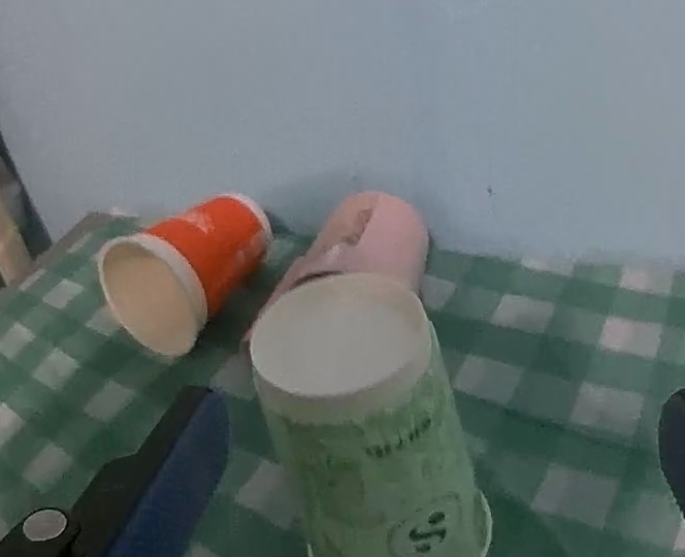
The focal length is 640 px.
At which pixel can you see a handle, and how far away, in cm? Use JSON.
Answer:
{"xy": [368, 238], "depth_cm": 35.7}

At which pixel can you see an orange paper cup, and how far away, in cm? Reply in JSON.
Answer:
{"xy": [183, 285], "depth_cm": 37.1}

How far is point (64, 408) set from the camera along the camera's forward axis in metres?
0.39

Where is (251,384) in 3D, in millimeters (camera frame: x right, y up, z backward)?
(-56, -64, -382)

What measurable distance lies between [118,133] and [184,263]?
23.5 cm

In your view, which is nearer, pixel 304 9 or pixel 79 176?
pixel 304 9

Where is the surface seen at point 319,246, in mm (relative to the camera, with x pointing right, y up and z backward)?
(-13, 18, -365)

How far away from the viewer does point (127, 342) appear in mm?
434

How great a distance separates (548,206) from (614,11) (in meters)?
0.14

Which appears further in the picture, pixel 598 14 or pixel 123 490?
pixel 598 14

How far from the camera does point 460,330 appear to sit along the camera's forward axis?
384 mm

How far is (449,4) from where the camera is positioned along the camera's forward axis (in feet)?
1.16

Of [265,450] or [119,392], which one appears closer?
[265,450]

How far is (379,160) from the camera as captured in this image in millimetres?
442

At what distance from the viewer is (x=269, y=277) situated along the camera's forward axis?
1.533 ft

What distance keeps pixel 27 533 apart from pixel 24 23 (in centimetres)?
58.6

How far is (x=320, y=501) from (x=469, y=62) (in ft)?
0.91

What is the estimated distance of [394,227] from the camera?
37.4cm

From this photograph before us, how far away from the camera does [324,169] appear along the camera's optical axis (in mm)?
468
